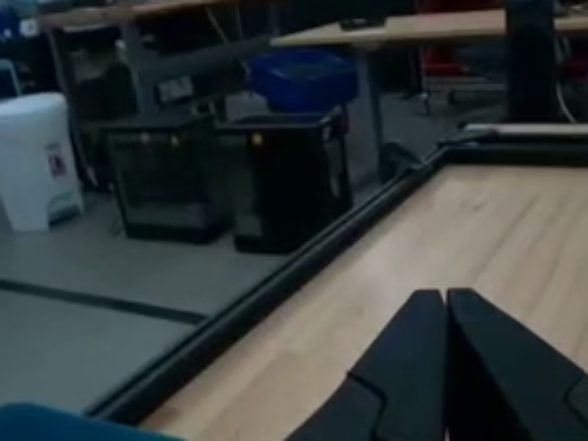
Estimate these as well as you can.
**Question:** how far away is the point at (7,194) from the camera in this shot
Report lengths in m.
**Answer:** 3.66

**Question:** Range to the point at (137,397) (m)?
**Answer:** 0.43

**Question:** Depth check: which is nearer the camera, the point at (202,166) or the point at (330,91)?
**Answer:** point at (202,166)

